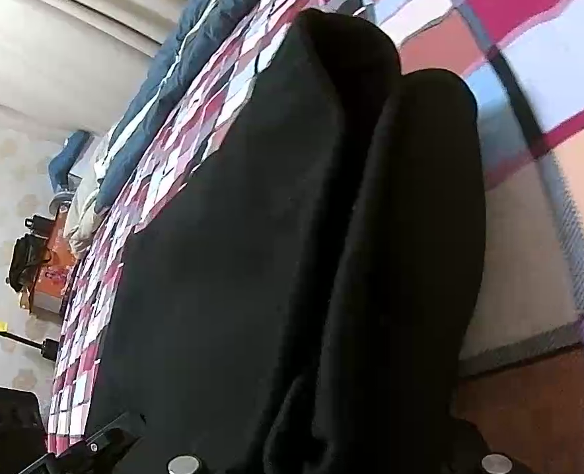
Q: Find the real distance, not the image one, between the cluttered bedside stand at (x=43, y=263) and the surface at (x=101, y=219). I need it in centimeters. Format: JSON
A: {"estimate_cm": 91.6}
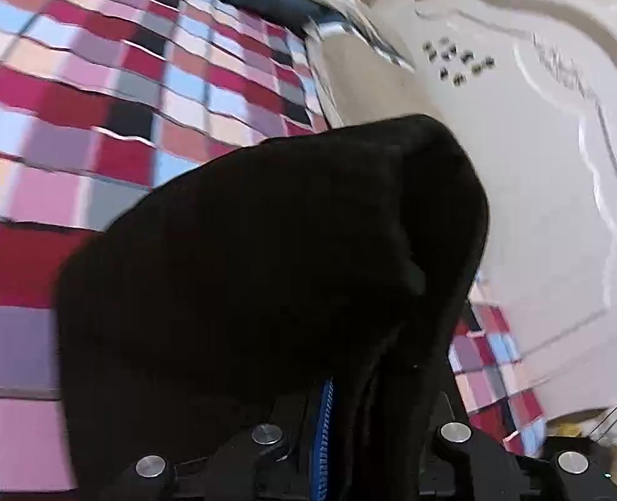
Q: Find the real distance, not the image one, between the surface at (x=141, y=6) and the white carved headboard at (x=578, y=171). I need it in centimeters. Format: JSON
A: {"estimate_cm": 90.0}
